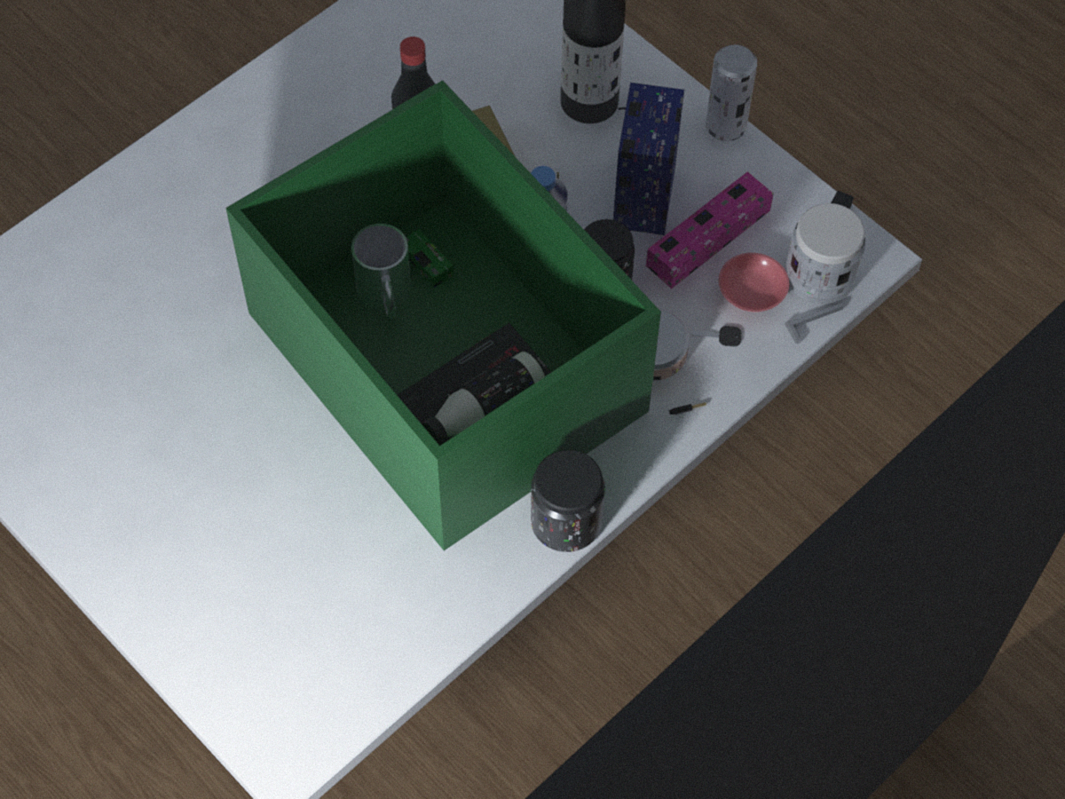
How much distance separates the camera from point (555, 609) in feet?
10.254

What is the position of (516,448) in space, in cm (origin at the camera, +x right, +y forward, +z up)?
(-1.8, 214.3, -5.4)

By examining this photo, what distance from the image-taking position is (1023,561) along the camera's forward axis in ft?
8.177

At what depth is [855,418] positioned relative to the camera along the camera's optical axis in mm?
3303

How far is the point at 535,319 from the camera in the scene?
2.375 meters

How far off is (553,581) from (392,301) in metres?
0.384

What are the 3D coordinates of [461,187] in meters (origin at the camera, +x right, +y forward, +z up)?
(-0.087, 2.392, 0.258)

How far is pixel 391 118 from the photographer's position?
2252 millimetres

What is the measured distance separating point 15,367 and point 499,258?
1.955 feet

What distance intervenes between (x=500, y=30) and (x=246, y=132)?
36.7cm

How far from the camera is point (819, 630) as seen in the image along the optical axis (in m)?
1.799

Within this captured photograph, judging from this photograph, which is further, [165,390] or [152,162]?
[152,162]

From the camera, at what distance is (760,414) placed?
10.847ft

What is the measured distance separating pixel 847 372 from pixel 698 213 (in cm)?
101.2

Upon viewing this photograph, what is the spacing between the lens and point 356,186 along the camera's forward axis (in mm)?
2306

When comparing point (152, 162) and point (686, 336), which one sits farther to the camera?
point (152, 162)
